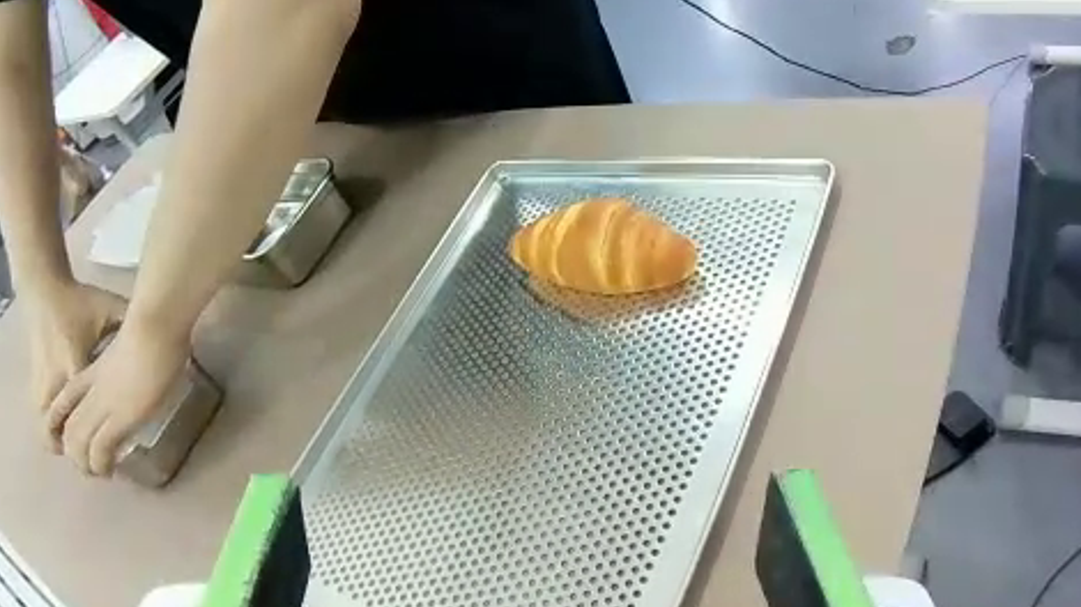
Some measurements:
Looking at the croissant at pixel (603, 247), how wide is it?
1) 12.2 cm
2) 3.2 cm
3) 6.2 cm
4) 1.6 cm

3

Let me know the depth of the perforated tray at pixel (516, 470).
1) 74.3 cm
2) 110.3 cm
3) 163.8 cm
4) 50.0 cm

4

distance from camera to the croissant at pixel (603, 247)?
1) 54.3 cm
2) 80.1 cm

1

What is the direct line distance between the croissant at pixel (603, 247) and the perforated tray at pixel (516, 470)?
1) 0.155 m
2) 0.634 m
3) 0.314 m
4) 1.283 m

1

